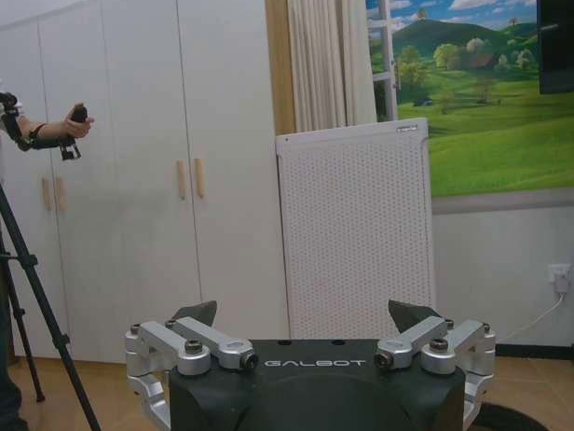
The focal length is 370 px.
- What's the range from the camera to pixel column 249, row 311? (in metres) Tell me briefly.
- Roughly 1.52 m from the viewpoint.
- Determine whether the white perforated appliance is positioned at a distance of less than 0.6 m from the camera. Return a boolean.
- false
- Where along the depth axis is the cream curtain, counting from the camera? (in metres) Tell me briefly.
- The depth is 1.71 m.
